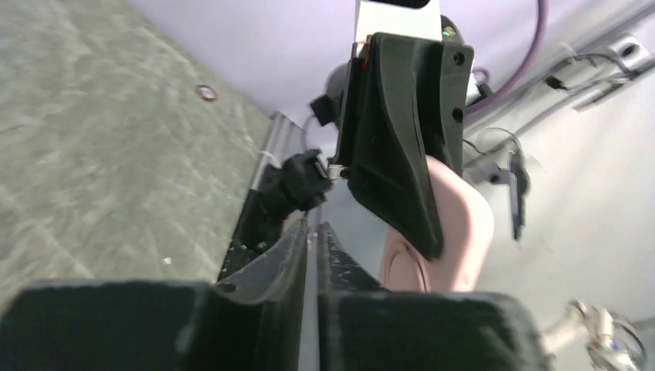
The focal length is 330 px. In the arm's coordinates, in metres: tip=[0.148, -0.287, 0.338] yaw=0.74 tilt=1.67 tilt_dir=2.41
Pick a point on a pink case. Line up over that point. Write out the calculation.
Pink case: at (410, 273)
Spot straight below the gripper: below the picture
Error right in the picture ≈ 0.070 m
Error up in the picture ≈ 0.005 m
Picture right, in the arm's axes = (cos(yaw), sin(yaw)) = (cos(0.74), sin(0.74)) = (0.738, 0.674)
Picture up, in the arm's axes = (-sin(yaw), cos(yaw)) = (-0.674, 0.738)
Move = error right × picture right + error up × picture up = 0.070 × (0.738, 0.674) + 0.005 × (-0.674, 0.738) = (0.048, 0.051) m
Target = tip + move = (0.148, -0.287) + (0.048, 0.051) = (0.196, -0.236) m
Distance to move = √(0.048² + 0.051²) = 0.070 m
Lined up to begin with (within 0.02 m)? 0.070 ≥ 0.02, so no
